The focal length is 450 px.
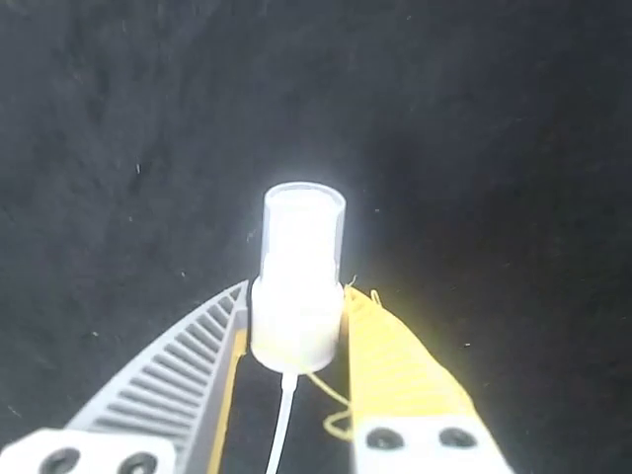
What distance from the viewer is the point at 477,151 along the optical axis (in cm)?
14.7

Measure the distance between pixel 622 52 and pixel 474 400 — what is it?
5.44 inches

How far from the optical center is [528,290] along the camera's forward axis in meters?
0.169

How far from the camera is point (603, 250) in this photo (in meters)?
0.162

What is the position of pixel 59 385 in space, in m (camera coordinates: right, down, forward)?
(-0.102, 0.064, 0.188)

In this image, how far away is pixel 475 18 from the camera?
0.427 ft

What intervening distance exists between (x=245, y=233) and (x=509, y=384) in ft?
0.411

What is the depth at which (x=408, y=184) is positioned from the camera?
0.152 m

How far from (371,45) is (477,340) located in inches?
4.64

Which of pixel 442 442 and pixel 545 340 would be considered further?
pixel 545 340

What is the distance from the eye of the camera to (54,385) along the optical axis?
18.8 centimetres

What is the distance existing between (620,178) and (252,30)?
12.9cm

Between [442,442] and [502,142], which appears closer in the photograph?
[442,442]

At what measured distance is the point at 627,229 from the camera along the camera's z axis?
0.158 m

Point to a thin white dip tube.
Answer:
[284,426]

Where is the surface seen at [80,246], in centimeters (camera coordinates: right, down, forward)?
(-8.1, 0.6, 16.3)

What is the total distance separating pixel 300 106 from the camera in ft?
0.463

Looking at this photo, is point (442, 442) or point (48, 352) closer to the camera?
point (442, 442)
